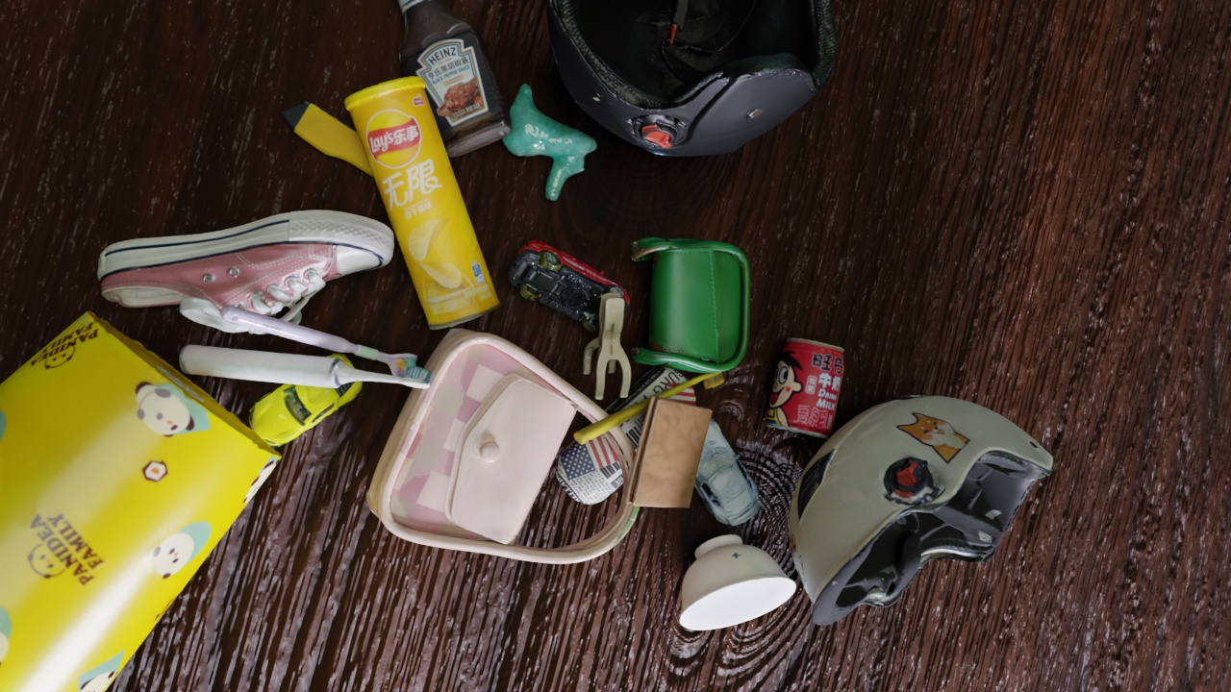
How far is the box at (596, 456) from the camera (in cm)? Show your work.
Opposite edges: (564, 491), (684, 378)
Physical size across the line of sight ≈ 16.2 cm
Apparent size = √((684 - 564)² + (491 - 378)²) = 165 px
Focal length ≈ 880 px
Depth = focal length × physical size / apparent size = 880 × 16.2 / 165 = 86.4 cm
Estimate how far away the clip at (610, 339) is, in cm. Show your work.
Opposite edges: (612, 292), (620, 397)
Physical size across the line of sight ≈ 9.9 cm
Apparent size = √((620 - 612)² + (397 - 292)²) = 105 px
Depth = focal length × physical size / apparent size = 880 × 9.9 / 105 = 83.0 cm
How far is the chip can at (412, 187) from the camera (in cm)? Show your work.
Opposite edges: (380, 83), (463, 322)
Physical size across the line of sight ≈ 22.5 cm
Apparent size = √((463 - 380)² + (322 - 83)²) = 253 px
Depth = focal length × physical size / apparent size = 880 × 22.5 / 253 = 78.3 cm
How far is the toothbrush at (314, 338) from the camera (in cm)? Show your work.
Opposite edges: (223, 317), (430, 372)
Physical size across the line of sight ≈ 18.2 cm
Apparent size = √((430 - 223)² + (372 - 317)²) = 214 px
Depth = focal length × physical size / apparent size = 880 × 18.2 / 214 = 74.8 cm
